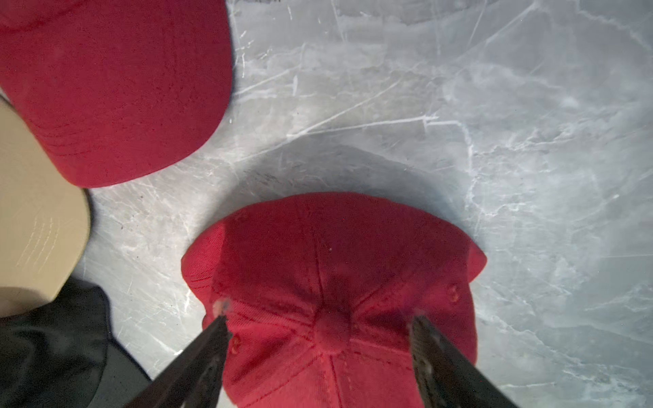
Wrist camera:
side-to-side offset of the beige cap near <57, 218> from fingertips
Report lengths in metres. left 0.203m
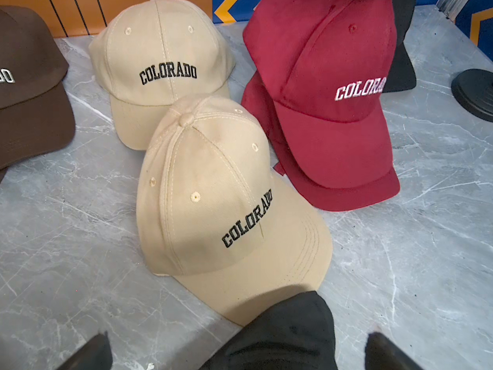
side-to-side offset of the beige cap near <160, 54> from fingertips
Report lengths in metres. left 0.105m
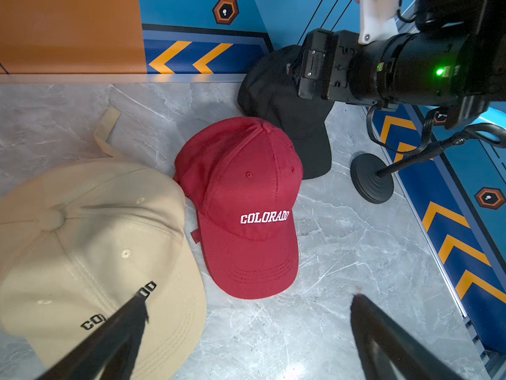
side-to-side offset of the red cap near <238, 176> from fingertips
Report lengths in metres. left 0.015m
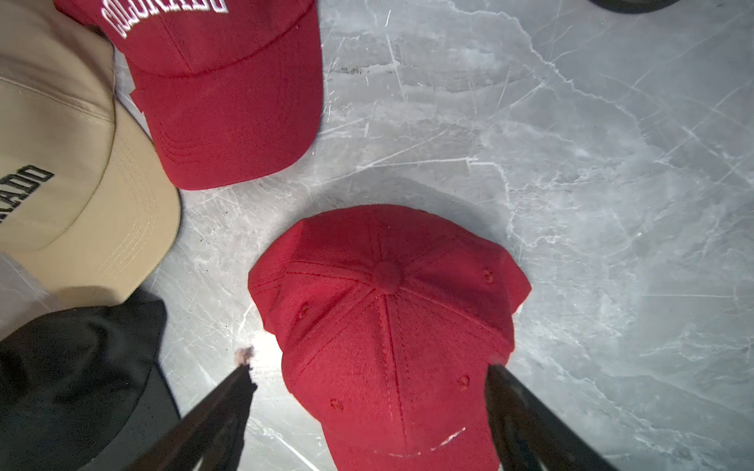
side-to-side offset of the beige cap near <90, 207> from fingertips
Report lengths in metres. left 0.246m
